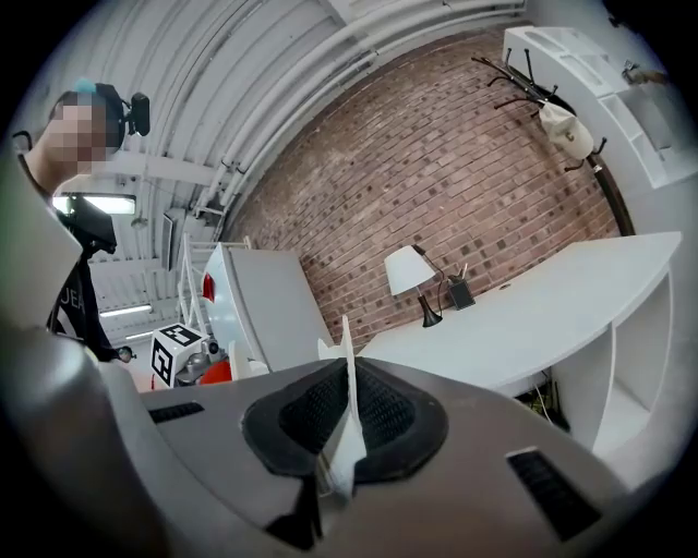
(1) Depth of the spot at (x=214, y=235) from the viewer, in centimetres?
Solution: Looks like 182.6 cm.
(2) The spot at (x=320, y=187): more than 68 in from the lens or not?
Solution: No.
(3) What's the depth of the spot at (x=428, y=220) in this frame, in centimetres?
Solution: I'd estimate 79.9 cm.
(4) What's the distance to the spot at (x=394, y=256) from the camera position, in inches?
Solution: Approximately 27.4 in.
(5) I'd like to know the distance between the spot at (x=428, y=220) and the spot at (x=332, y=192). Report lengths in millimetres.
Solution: About 671 mm.
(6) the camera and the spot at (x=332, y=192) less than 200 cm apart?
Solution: Yes.
